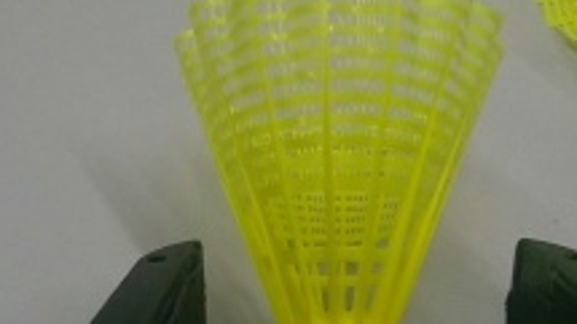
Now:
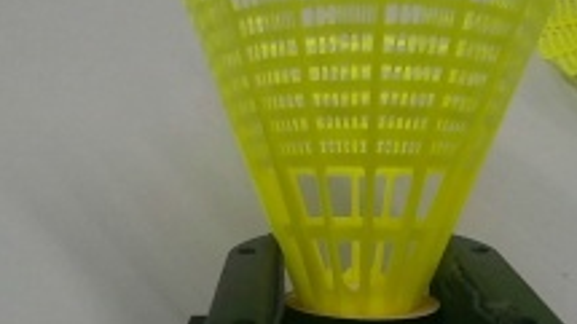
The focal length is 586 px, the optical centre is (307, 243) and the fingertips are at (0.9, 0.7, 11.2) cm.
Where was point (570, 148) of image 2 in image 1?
[569, 108]
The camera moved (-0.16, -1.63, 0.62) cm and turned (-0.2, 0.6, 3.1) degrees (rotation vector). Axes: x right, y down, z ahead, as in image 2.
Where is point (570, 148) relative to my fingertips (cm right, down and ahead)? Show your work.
Match in image 1: (569, 108)
Lens distortion: small
Corrected for the turn = (569, 108) rotated by (0.2, -0.6, -3.1) degrees = (554, 93)
Disparity in y = 93 − 148 = -55 px
Pixels from centre = 93 − 243 = -150 px
Depth = (focal length × move down − pixels from centre × move ahead) ÷ disparity = (586 × (-1.63) − (-150) × 0.62) ÷ (-55) = (-955.18 − (-93)) ÷ (-55) = -862.18 ÷ (-55) = 15.7 cm
Right of the camera = (x − centre x) × depth ÷ focal length = (570 − 307) × 15.7 ÷ 586 = 7.0 cm
Down from the camera = (y − centre y) × depth ÷ focal length = (148 − 243) × 15.7 ÷ 586 = -2.5 cm
From the fingertips = (right, down, depth) − fingertips = (7.0, -2.5, 15.7) − (0.9, 0.7, 11.2) = (6.1, -3.2, 4.5) cm
Between the fingers? no
